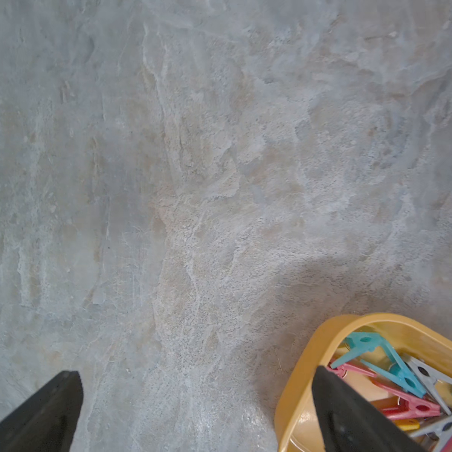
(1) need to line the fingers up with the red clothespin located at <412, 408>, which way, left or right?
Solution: right
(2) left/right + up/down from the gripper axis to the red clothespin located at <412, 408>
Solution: 18.9 centimetres to the right; 14.1 centimetres down
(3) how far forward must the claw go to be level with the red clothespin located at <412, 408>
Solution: 7.2 centimetres
